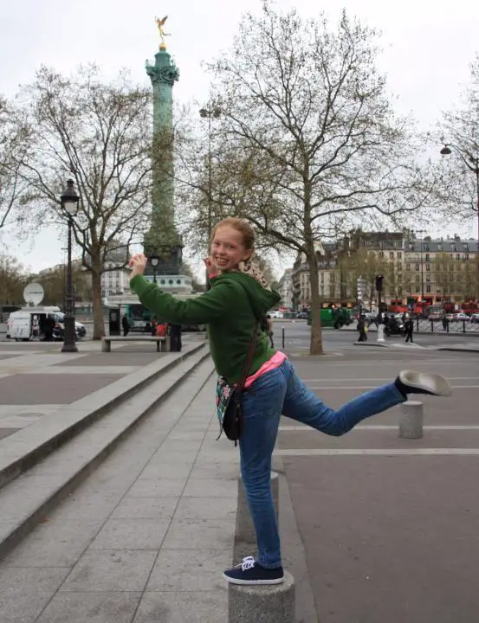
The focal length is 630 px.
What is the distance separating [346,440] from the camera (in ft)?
25.0

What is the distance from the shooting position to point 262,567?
2848 millimetres

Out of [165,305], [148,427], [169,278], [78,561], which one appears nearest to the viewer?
[165,305]

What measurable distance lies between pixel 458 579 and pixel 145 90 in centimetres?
3187

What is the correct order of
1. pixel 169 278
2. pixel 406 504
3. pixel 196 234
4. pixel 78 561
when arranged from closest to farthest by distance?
pixel 78 561, pixel 406 504, pixel 196 234, pixel 169 278

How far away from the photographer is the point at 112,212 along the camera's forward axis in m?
32.2

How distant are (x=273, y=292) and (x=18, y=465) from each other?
10.6 ft

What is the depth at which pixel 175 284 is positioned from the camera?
57281 millimetres

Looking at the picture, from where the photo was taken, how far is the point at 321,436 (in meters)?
7.98

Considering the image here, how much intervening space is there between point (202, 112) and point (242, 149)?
2.15 m

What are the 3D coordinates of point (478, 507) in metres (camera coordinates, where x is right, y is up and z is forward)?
(1.82, -1.50, 4.81)

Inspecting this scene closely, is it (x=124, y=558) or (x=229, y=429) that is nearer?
(x=229, y=429)

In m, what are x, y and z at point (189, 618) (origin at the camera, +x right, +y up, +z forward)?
(-0.24, -1.46, 3.00)

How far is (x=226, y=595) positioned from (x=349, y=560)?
36.4 inches

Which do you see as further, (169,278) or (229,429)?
(169,278)

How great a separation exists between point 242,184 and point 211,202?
1476 millimetres

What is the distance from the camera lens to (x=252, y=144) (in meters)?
23.8

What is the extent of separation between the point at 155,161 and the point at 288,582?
29772mm

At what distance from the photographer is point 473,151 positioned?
2989 cm

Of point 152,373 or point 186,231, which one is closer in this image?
point 152,373

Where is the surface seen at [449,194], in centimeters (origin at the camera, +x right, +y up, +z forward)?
(918, 512, 2750)

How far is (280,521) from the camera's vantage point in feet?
15.0

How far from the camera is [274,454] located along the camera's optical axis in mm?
6934
